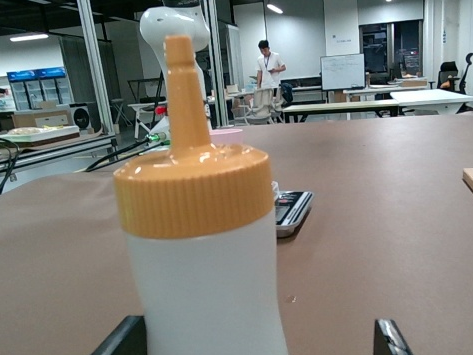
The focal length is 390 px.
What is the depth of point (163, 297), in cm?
13.2
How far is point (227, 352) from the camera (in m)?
0.137
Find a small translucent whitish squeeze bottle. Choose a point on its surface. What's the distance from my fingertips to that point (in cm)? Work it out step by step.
Where the fingertips would meet: at (263, 326), depth ≈ 16.4 cm
Small translucent whitish squeeze bottle: at (197, 201), depth ≈ 12.3 cm
Forward = object depth - fingertip depth = 12.3 - 16.4 = -4.1 cm
Right of the fingertips ≈ -1.8 cm
Down from the fingertips ≈ -5.5 cm
Distance = √(forward² + right² + down²) = √((-4.1)² + (-1.8)² + (-5.5)²) = 7.1 cm
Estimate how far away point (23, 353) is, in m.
0.287
